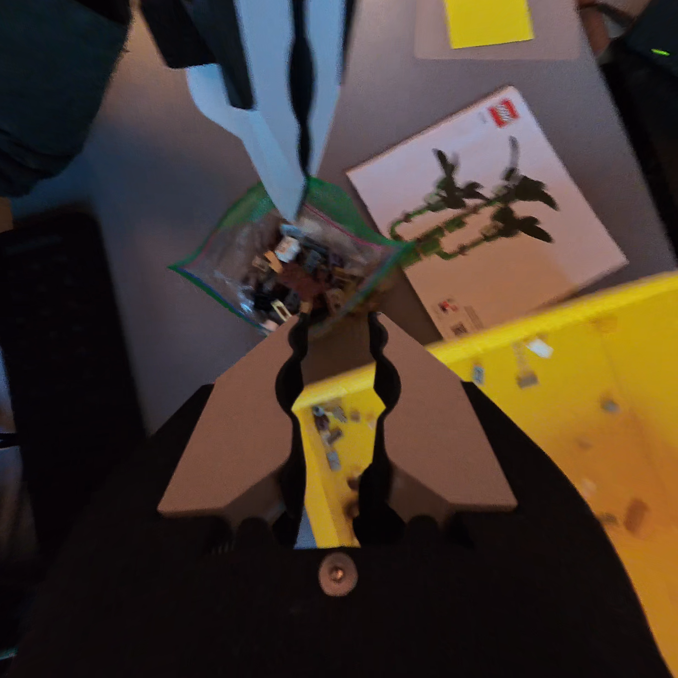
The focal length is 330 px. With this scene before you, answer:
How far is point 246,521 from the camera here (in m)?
0.060

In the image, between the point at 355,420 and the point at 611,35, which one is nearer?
the point at 355,420

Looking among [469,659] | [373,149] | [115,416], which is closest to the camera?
[469,659]

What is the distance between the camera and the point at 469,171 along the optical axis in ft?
1.011

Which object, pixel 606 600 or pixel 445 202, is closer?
pixel 606 600

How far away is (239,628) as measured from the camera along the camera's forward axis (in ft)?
0.144

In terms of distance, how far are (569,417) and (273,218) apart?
0.969 ft

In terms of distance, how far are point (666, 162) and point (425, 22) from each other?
264 mm

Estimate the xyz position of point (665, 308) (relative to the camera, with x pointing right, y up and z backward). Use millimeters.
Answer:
(223, 21, -222)

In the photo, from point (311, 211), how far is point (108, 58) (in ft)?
0.567

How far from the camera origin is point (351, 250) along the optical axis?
244mm

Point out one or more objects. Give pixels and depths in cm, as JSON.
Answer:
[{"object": "bag", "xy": [291, 259], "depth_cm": 25.4}, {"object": "bin", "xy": [587, 378], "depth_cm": 28.2}, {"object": "booklet", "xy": [502, 217], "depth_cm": 30.2}, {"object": "yellow square note", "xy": [486, 6], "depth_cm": 32.8}]

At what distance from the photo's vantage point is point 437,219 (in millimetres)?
305

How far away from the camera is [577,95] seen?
12.31 inches

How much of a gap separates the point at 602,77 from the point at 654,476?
36.8cm

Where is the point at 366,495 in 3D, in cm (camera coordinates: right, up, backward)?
(2.4, -13.5, -27.9)

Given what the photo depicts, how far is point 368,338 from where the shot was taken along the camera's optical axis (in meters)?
0.296

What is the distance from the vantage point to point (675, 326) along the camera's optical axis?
0.219 metres
